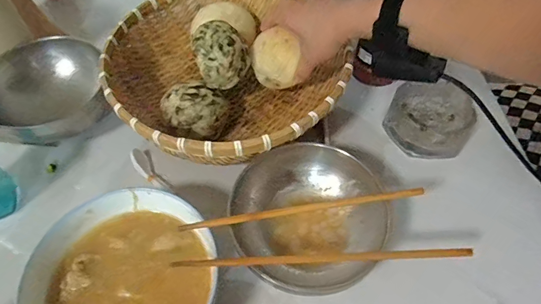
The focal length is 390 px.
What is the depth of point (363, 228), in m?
0.378
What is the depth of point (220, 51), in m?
0.459
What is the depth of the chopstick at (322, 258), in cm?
35.1
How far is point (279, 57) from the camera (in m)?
0.481
